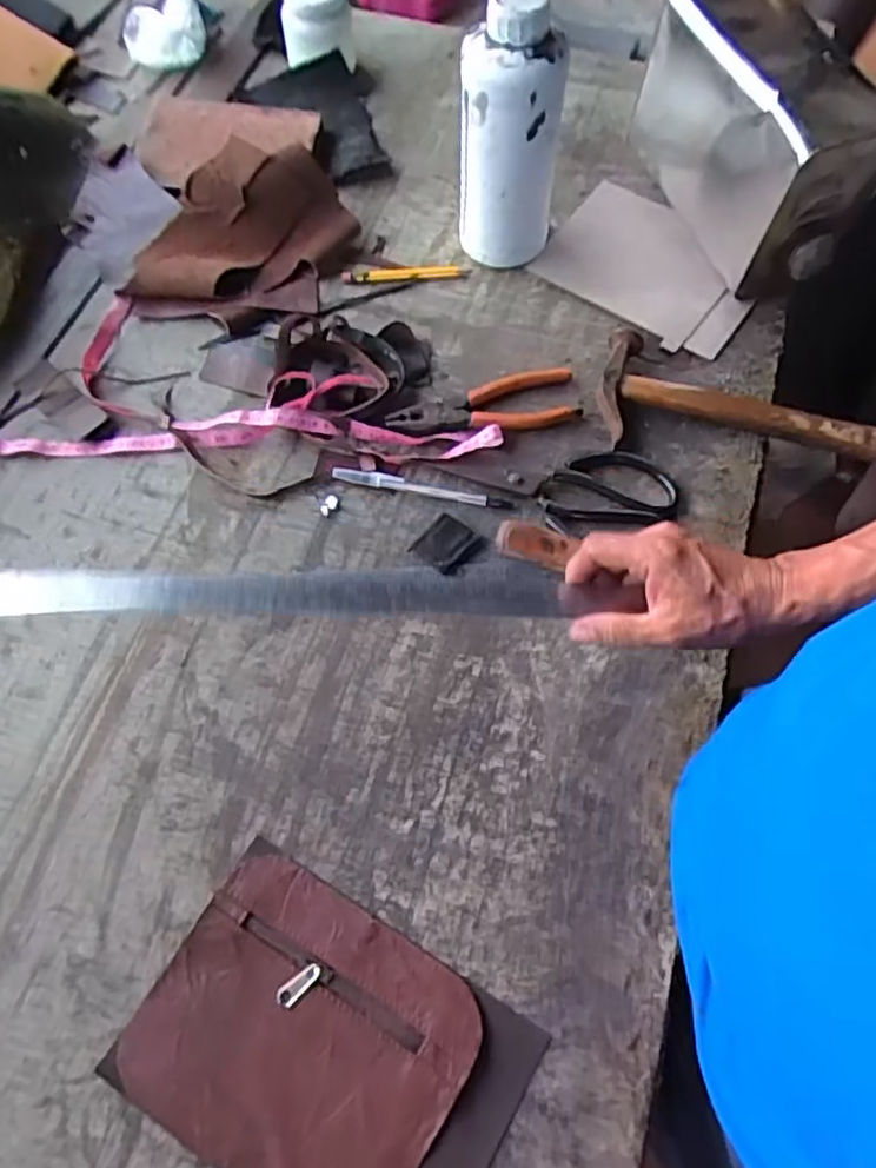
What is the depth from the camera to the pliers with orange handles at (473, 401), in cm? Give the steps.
Edge pixels: (386, 416), (568, 383)
True span parallel to the image plane ≈ 16.2 cm
Apparent span = √((568 - 386)² + (416 - 383)²) = 185 px
Focal length ≈ 750 px
Distance = focal length · true span / apparent span = 750 · 16.2 / 185 = 65.7 cm
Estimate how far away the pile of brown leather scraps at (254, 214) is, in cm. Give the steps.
Edge pixels: (152, 241), (358, 239)
True span parallel to the image plane ≈ 20.6 cm
Apparent span = √((358 - 152)² + (241 - 239)²) = 206 px
Distance = focal length · true span / apparent span = 750 · 20.6 / 206 = 75.0 cm
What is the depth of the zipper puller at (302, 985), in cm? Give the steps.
Edge pixels: (278, 1005), (320, 965)
True span parallel to the image plane ≈ 3.6 cm
Apparent span = √((320 - 278)² + (1005 - 965)²) = 58 px
Distance = focal length · true span / apparent span = 750 · 3.6 / 58 = 46.6 cm
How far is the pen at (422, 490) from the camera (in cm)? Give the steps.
Edge pixels: (331, 472), (510, 503)
True span parallel to the image plane ≈ 15.2 cm
Apparent span = √((510 - 331)² + (503 - 472)²) = 182 px
Distance = focal length · true span / apparent span = 750 · 15.2 / 182 = 62.6 cm
